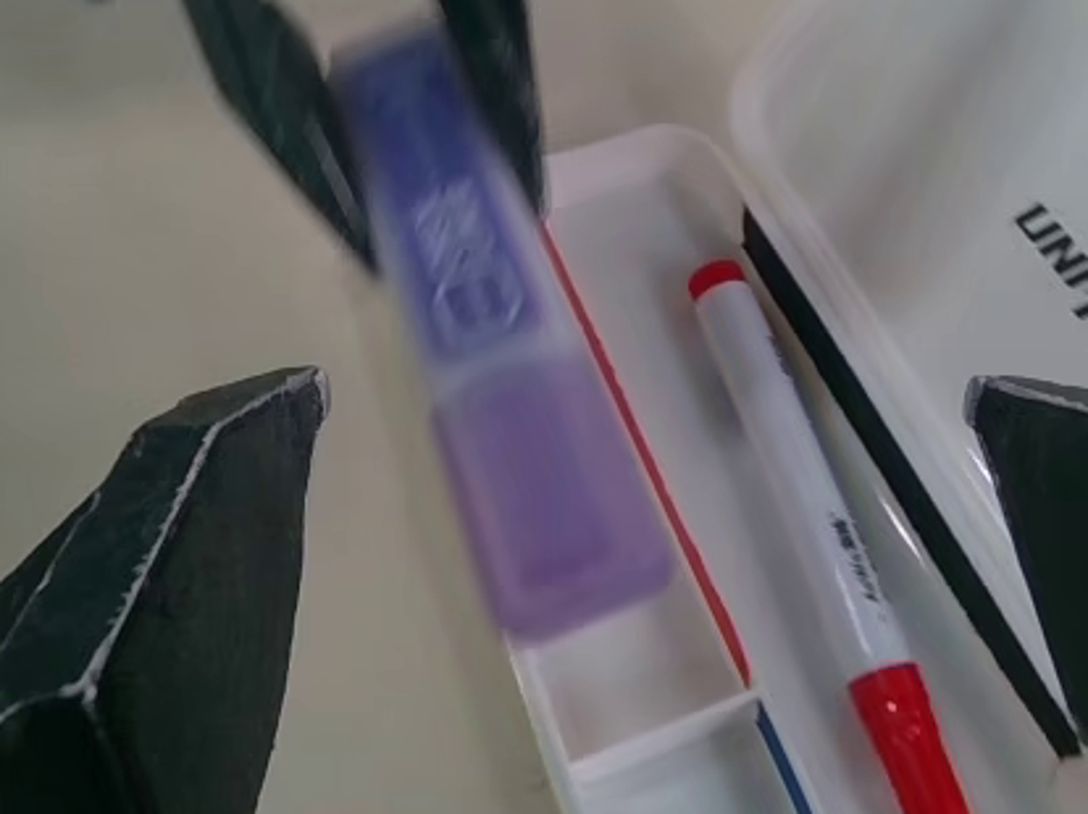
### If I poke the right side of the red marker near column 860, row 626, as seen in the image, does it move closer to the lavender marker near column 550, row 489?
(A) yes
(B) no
(A)

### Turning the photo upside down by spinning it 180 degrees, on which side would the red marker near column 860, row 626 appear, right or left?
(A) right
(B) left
(B)

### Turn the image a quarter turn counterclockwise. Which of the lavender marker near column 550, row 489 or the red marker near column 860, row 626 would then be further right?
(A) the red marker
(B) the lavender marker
(A)

